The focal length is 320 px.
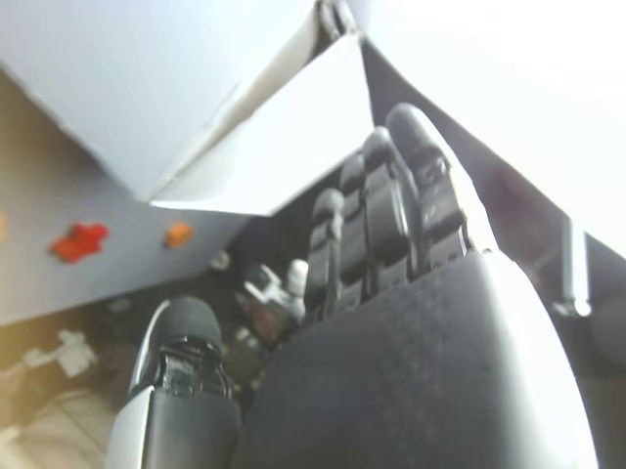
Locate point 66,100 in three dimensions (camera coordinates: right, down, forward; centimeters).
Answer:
(-14.3, -8.0, 16.8)

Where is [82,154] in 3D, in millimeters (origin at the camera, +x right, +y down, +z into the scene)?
(-250, -94, 316)

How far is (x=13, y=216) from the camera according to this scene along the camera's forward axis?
0.303m

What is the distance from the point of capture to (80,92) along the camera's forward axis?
166mm

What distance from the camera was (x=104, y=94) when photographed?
0.537ft

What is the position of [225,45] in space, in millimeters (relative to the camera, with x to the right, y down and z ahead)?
(-52, -97, 152)

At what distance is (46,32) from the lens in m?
0.167

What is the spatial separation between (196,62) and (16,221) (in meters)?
0.299

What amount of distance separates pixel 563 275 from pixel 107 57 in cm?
54.6

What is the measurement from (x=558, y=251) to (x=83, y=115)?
54.6cm

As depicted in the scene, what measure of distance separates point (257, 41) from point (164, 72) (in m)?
0.049

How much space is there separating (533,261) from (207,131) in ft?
1.577

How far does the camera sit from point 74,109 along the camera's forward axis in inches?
6.59

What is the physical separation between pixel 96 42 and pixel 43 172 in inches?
8.00

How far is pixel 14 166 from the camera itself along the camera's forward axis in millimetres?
268

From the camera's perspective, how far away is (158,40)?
157 millimetres

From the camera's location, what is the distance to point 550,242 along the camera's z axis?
0.467 meters

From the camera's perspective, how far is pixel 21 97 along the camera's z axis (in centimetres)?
23.4
